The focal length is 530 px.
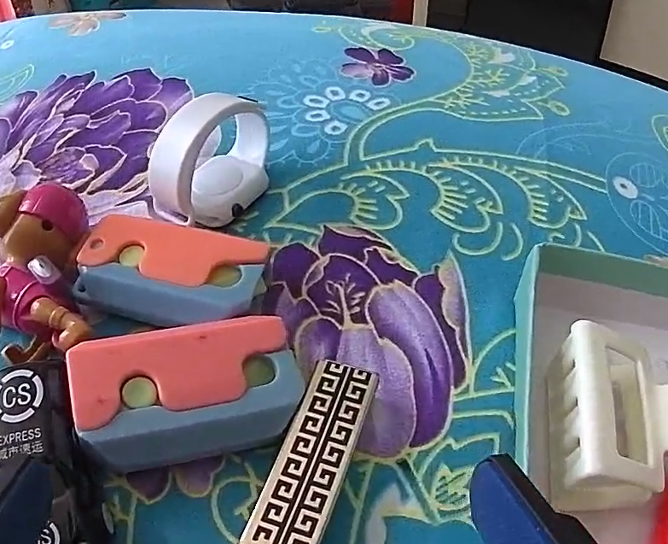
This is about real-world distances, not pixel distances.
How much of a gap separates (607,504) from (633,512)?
0.018 meters

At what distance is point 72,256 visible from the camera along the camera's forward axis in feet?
0.604

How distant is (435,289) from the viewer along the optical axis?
201 millimetres

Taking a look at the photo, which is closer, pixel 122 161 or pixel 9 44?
pixel 122 161

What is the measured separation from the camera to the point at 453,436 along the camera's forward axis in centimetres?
16.2

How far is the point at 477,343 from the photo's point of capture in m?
0.187

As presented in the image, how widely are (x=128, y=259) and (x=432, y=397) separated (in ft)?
0.393

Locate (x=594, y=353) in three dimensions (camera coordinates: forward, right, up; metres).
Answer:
(0.143, 0.080, -0.023)

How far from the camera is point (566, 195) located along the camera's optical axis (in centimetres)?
23.6

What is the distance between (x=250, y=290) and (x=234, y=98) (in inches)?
3.37

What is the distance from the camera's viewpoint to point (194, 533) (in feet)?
0.445

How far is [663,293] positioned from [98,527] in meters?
0.212

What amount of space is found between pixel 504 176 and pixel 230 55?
0.624ft

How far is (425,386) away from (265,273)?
6.9 centimetres

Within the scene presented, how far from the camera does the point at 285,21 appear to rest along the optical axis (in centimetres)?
34.9

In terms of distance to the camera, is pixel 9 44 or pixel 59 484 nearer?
pixel 59 484

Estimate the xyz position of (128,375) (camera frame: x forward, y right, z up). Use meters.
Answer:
(0.142, -0.060, -0.030)

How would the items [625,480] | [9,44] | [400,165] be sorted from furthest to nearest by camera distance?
[9,44], [400,165], [625,480]

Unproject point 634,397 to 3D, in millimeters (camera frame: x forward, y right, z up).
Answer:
(141, 95, -36)

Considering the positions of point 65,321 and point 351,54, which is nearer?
point 65,321

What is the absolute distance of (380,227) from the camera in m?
0.221

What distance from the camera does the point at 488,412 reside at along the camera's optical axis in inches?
6.58

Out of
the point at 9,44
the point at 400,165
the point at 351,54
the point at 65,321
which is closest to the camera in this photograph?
the point at 65,321
